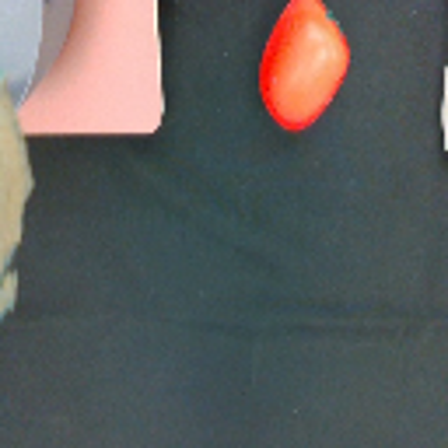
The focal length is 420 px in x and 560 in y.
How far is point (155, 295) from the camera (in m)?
0.365
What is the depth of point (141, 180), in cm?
33.3
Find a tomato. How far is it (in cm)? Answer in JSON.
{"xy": [302, 64], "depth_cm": 28.0}
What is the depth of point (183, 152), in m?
0.328
